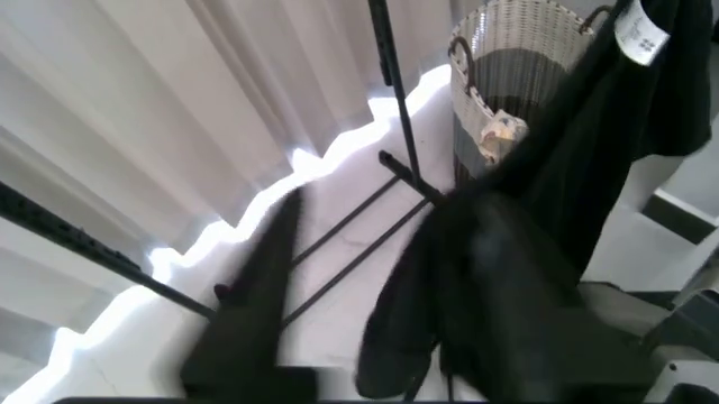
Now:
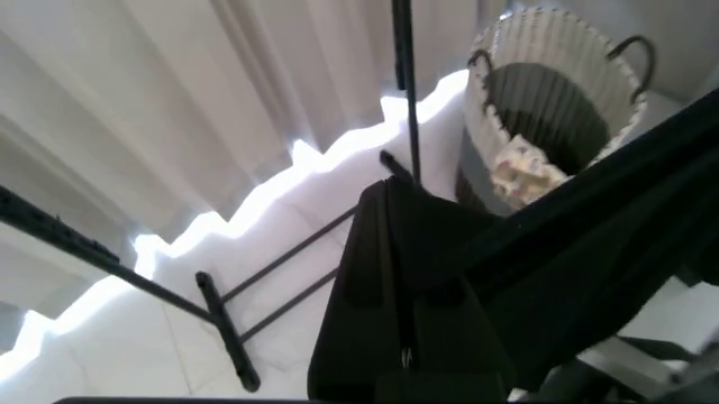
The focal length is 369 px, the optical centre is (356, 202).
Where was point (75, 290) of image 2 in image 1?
[98, 307]
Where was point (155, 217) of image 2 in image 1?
[168, 230]
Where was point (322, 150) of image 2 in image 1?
[321, 155]
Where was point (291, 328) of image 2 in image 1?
[306, 323]
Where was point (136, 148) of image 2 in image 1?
[145, 165]
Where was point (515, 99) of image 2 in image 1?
[501, 84]
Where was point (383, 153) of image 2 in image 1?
[382, 153]
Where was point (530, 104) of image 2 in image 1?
[516, 87]
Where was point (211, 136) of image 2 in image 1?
[215, 148]
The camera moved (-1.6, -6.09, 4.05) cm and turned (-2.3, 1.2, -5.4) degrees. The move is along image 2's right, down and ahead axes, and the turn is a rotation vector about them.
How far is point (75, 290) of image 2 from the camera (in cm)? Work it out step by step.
Same point in image 1: (98, 307)
Lens distortion: small
With the camera's turn undone = (98, 307) rotated by (2.3, -1.2, 5.4) degrees = (81, 268)
Shift in y = 268 - 290 = -22 px
Pixels from centre = 268 - 202 = 66 px
Depth = (focal length × move down - pixels from centre × move ahead) / shift = (369 × (-6.09) - 66 × 4.05) / (-22) = (-2247.21 - 267.3) / (-22) = -2514.51 / (-22) = 114.3 cm
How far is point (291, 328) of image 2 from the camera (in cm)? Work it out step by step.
Same point in image 1: (306, 323)
Lens distortion: small
With the camera's turn undone = (306, 323) rotated by (2.3, -1.2, 5.4) degrees = (288, 302)
Shift in y = 302 - 328 = -26 px
Pixels from centre = 302 - 202 = 100 px
Depth = (focal length × move down - pixels from centre × move ahead) / shift = (369 × (-6.09) - 100 × 4.05) / (-26) = (-2247.21 - 405) / (-26) = -2652.21 / (-26) = 102.0 cm
